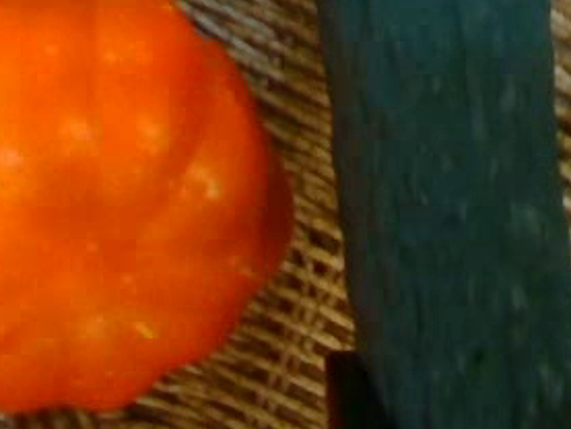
1. What is the depth value of the spot at pixel 275,401? A rough figure will do.
The spot at pixel 275,401 sits about 263 mm away.
2. What is the depth value of the spot at pixel 312,252? A rough figure will do.
The spot at pixel 312,252 sits about 262 mm away.
3. What is the depth value of the spot at pixel 291,163? A rough figure will do.
The spot at pixel 291,163 sits about 265 mm away.
4. What is the depth value of the spot at pixel 188,425? A rough figure will do.
The spot at pixel 188,425 sits about 266 mm away.
5. What is the depth value of the spot at pixel 487,403? A rough figure will do.
The spot at pixel 487,403 sits about 157 mm away.
